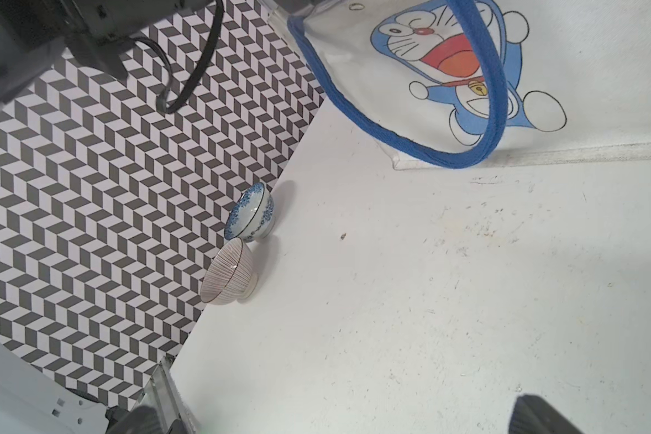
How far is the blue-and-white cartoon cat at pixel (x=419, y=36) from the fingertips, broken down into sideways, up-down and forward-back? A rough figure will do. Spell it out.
right by seventy-seven millimetres, up by seventy-three millimetres and forward by two hundred fifty-four millimetres
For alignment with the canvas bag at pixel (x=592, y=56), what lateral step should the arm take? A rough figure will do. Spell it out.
right by one hundred seventy-eight millimetres
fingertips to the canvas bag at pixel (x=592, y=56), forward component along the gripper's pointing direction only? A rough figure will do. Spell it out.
two hundred millimetres
